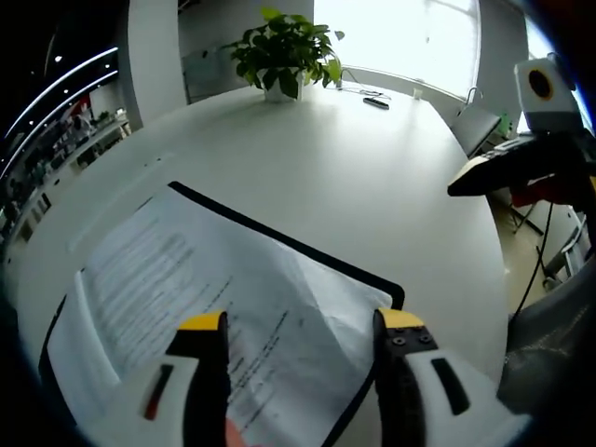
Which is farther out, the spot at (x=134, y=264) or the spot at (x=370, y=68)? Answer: spot at (x=370, y=68)
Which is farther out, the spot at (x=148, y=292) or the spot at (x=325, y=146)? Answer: spot at (x=325, y=146)
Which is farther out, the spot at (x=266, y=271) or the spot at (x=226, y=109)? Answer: spot at (x=226, y=109)
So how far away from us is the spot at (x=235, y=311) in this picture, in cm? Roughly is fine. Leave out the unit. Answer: 12
